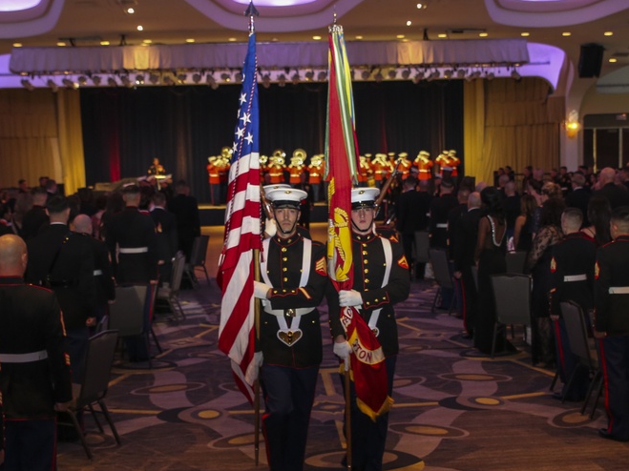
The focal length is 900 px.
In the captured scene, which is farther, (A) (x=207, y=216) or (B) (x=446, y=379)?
(A) (x=207, y=216)

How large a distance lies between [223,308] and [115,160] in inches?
928

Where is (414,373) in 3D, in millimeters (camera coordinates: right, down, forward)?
(956, 1315, 8600)

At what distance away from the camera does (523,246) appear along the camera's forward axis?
10351 millimetres

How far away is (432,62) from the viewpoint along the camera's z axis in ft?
59.2

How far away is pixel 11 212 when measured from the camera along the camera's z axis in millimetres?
14291

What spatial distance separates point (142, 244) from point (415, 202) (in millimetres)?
6130

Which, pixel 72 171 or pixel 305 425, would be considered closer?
pixel 305 425

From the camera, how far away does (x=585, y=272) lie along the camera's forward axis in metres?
7.36

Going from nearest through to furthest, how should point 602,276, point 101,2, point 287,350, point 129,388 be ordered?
point 287,350, point 602,276, point 129,388, point 101,2

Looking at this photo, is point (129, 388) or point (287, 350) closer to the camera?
point (287, 350)

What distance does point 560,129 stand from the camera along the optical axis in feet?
78.8

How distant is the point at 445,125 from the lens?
2792cm

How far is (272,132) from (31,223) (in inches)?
786

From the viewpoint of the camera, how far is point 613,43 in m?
19.2

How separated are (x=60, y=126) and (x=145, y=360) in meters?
19.2

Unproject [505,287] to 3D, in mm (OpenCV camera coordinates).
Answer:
(1815, 494, 8572)

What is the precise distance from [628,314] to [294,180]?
703 inches

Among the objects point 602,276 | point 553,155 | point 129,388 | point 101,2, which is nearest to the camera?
point 602,276

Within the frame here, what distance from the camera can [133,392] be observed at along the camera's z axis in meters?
8.15

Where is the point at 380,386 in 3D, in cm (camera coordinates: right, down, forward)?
(39, 89, 533)

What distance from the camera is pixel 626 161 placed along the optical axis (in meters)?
26.3

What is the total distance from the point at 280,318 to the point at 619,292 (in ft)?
8.50
